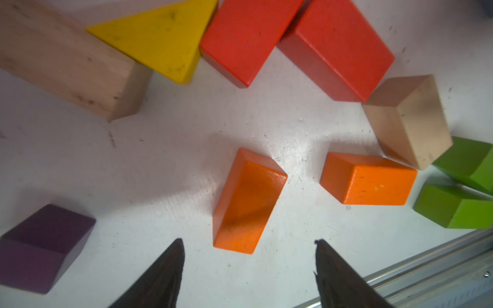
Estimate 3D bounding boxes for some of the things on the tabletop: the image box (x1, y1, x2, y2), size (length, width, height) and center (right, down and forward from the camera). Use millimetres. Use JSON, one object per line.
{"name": "orange wooden block", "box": [213, 148, 287, 254], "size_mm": [62, 32, 27], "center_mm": [-2, 28, 123]}

